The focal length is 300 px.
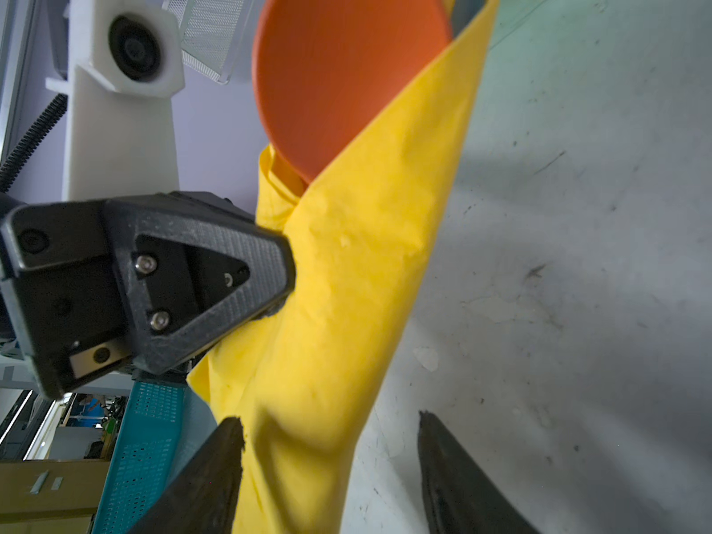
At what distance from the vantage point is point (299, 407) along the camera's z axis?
7.9cm

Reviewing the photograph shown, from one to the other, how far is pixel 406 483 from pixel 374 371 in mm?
115

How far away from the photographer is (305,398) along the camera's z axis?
78 mm

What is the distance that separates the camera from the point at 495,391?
0.443 ft

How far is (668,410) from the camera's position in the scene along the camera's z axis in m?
0.097

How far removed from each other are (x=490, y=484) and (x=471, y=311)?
0.090 meters

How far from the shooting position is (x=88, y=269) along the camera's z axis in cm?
10.6

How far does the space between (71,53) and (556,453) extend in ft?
0.724

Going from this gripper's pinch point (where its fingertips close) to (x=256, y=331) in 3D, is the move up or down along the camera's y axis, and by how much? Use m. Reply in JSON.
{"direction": "up", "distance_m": 0.026}

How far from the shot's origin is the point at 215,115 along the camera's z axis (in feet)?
1.661

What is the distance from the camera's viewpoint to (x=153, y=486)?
1.817 feet

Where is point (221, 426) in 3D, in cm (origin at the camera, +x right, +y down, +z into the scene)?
(-3.9, 4.3, 8.3)

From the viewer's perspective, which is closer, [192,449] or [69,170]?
[69,170]

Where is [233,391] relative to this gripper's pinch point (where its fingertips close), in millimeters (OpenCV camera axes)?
(-39, 0, 24)

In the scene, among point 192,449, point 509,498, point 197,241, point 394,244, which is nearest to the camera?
point 394,244

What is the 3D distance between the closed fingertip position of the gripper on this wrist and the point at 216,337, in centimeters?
4.7

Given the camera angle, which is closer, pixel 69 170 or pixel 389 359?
pixel 389 359

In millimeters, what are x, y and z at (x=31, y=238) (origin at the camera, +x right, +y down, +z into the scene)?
(-109, -9, 90)

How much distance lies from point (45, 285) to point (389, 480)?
0.579ft

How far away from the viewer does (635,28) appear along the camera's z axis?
0.418 ft

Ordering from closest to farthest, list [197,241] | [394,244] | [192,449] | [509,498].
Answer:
1. [394,244]
2. [197,241]
3. [509,498]
4. [192,449]

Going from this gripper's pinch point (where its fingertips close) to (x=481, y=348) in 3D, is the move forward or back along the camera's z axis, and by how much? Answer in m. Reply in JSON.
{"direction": "forward", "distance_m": 0.049}

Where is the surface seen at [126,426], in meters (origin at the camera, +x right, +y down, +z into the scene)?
(-0.406, 0.263, 0.496)

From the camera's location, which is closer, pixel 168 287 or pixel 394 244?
pixel 394 244

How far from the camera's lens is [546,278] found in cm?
13.0

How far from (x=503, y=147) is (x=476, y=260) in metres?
0.056

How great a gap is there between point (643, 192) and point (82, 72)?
20.6cm
